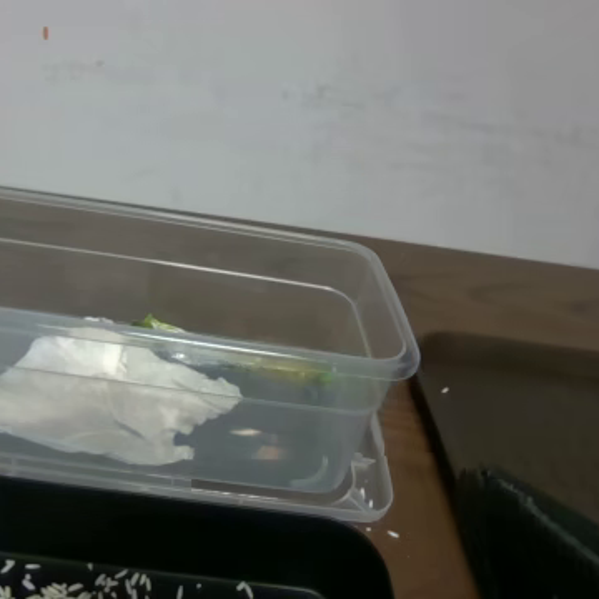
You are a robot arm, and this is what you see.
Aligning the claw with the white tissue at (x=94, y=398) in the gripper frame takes 6.5 centimetres left and 8.7 centimetres down.
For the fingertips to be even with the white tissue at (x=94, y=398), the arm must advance 14.6 centimetres.
